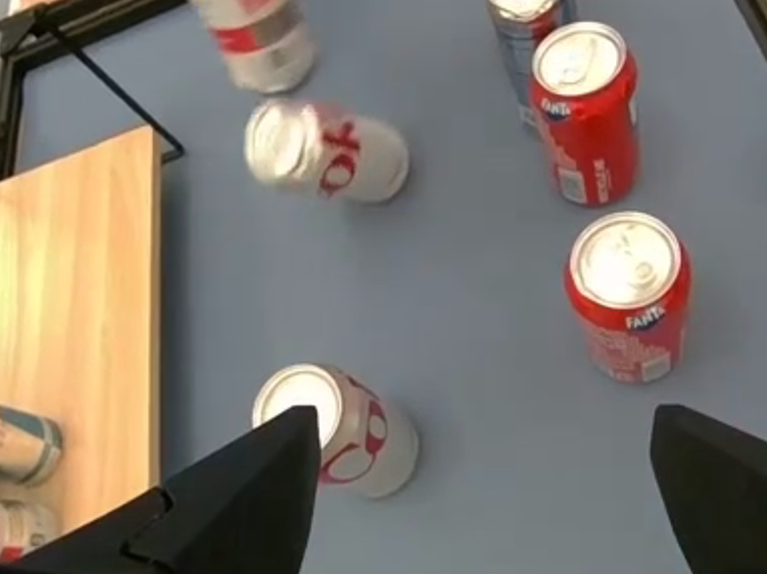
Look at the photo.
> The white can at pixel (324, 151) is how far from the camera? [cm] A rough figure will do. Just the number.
45
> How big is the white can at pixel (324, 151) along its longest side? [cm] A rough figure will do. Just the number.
13
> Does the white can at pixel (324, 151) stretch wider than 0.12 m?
no
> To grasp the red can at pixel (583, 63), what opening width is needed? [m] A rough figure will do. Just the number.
0.06
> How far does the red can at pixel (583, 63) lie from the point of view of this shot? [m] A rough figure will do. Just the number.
0.38
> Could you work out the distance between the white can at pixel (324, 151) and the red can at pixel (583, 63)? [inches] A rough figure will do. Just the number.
7
